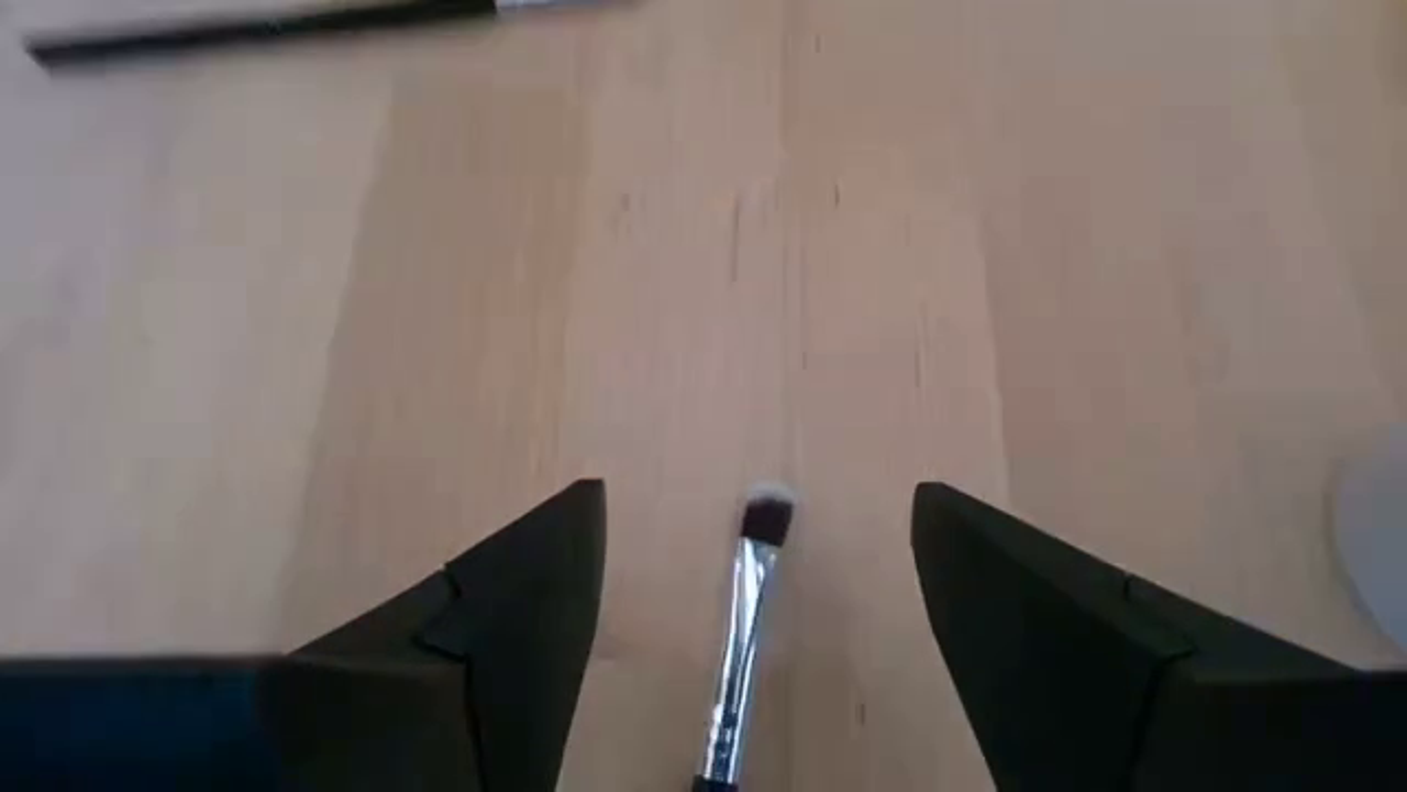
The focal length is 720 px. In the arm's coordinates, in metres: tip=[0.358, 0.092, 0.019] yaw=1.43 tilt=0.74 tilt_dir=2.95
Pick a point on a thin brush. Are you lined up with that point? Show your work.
Thin brush: pixel (748, 608)
Going straight down, the gripper lands at: (746, 546)
Offset right in the image: about 0.001 m
Offset up in the image: about -0.012 m
Image right, in the arm's axes = (cos(yaw), sin(yaw)) = (cos(1.43), sin(1.43)) = (0.140, 0.990)
Image up, in the arm's axes = (-sin(yaw), cos(yaw)) = (-0.990, 0.140)
Move = offset right * image right + offset up * image up = 0.001 * (0.140, 0.990) + (-0.012) * (-0.990, 0.140) = (0.012, -0.001) m
New position = tip + move = (0.358, 0.092) + (0.012, -0.001) = (0.370, 0.091) m
Length of the move = sqrt(0.012^2 + (-0.001)^2) = 0.012 m
Lined up (within 0.02 m)? 0.012 < 0.02, so yes
